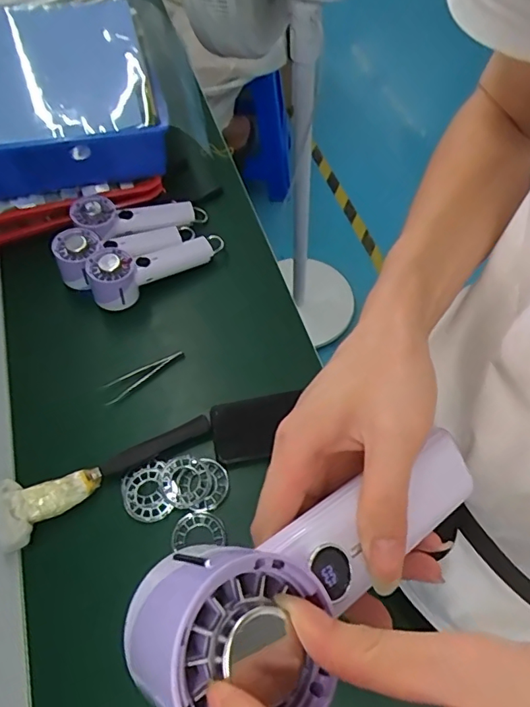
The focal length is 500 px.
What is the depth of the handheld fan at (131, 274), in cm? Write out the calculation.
Edge pixels: (85, 266), (223, 247)
Physical size across the view: about 20.4 cm
Size in the image = sqrt((223 - 85)^2 + (266 - 247)^2) = 139 px
Distance from the camera = focal length * physical size / size in the image = 500 * 20.4 / 139 = 73.4 cm
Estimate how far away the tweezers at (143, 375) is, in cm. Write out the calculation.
Edge pixels: (105, 404), (183, 353)
Physical size across the view: about 12.2 cm
Size in the image = sqrt((183 - 105)^2 + (404 - 353)^2) = 93 px
Distance from the camera = focal length * physical size / size in the image = 500 * 12.2 / 93 = 65.6 cm
